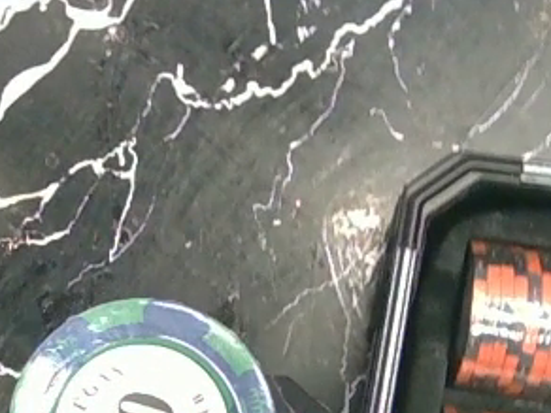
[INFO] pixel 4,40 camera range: 285 millimeters.
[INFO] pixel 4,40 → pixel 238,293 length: 123 millimeters.
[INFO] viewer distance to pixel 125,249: 269 millimeters.
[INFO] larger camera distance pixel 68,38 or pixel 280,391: Pixel 68,38.
